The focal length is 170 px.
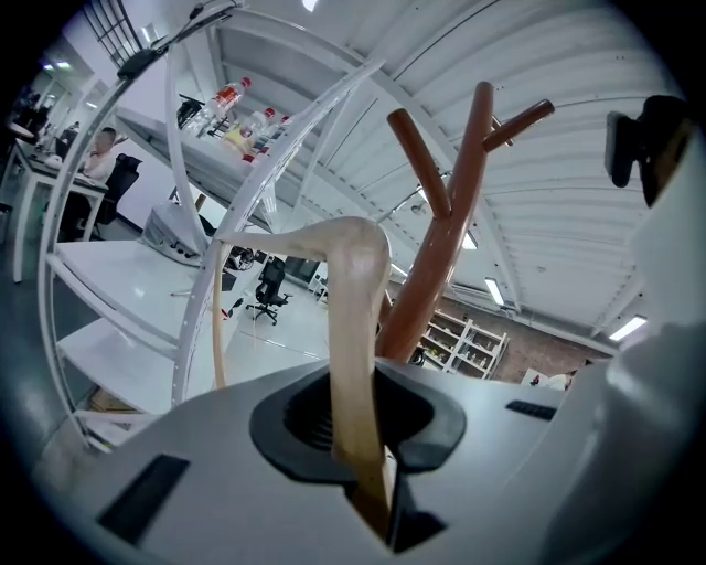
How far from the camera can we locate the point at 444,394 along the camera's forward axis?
0.187 ft

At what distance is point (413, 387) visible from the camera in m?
0.065

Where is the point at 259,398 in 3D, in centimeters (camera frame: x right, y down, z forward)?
(-3.9, 5.0, 5.6)

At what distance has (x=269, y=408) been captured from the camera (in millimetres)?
51

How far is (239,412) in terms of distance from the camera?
0.150 feet

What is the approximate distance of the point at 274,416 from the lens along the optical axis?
4.7cm

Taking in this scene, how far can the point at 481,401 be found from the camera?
0.155ft

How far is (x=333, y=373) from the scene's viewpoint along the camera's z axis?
87mm

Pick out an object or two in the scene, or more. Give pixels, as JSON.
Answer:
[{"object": "rack", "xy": [441, 255]}, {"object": "hanger", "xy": [353, 332]}]

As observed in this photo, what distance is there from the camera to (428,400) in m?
0.056

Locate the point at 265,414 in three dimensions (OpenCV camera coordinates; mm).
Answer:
(-33, 50, 47)
